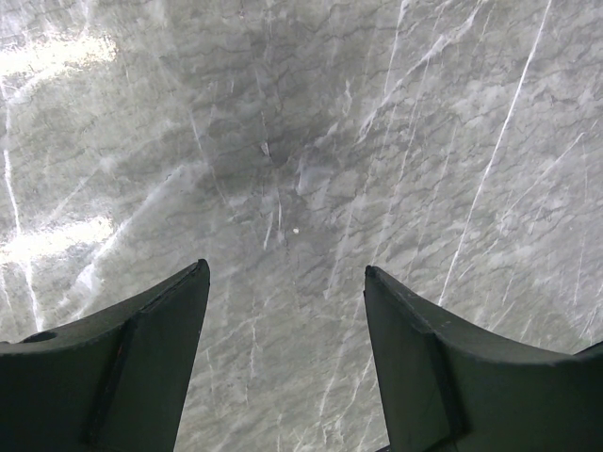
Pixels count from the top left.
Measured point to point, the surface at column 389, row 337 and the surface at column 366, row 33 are 17.0cm apart.
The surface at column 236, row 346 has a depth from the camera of 25.2cm.
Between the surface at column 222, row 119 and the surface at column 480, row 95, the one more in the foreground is the surface at column 222, row 119.
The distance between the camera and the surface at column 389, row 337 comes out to 11.0cm.
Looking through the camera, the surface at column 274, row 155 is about 21.1cm away.
